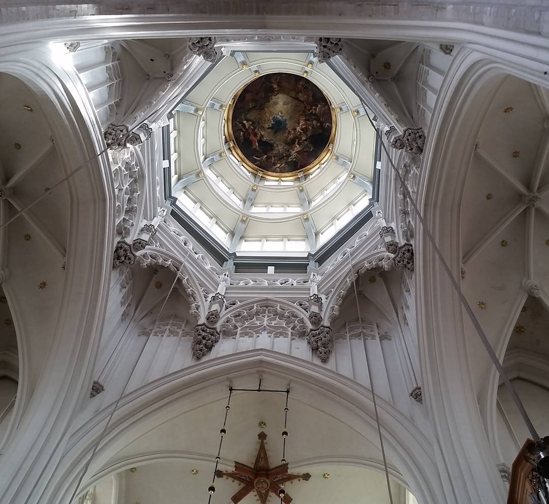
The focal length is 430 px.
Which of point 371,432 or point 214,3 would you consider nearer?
point 214,3

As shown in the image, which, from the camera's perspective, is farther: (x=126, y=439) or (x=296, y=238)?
(x=296, y=238)

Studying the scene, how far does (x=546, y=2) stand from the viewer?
3711 millimetres

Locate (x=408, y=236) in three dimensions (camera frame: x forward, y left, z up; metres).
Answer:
(10.20, -3.16, 0.37)

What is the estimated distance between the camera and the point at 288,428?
32.9 ft

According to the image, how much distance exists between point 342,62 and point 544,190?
5.20m

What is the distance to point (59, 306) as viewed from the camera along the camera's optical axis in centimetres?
977

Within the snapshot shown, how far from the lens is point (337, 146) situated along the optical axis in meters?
18.6

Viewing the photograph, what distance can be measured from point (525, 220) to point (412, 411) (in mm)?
4892

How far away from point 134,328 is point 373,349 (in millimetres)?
6385

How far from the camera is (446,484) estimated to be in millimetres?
6938

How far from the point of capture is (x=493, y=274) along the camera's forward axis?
9688 mm

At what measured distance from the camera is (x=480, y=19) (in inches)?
186

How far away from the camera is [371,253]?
11.6 meters

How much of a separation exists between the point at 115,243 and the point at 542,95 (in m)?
9.52

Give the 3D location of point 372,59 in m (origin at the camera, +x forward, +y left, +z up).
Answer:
(10.13, -2.31, 4.52)

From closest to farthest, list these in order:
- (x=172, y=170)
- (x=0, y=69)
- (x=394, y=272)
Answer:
(x=0, y=69) → (x=394, y=272) → (x=172, y=170)

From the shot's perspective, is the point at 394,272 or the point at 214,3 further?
the point at 394,272

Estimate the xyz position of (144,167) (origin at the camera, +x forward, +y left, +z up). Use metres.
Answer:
(11.70, 3.52, 2.30)

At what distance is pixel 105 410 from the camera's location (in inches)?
350

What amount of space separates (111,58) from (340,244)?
27.7 feet

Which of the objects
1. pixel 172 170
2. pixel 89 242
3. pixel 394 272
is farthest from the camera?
pixel 172 170

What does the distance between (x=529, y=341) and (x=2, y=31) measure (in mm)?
11864
